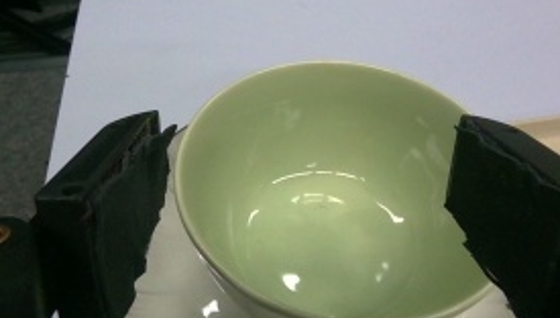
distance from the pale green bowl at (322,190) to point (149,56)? about 16.7 cm
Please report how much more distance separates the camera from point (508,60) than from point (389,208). about 10.0 cm
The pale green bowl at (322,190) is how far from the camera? about 23.2 cm
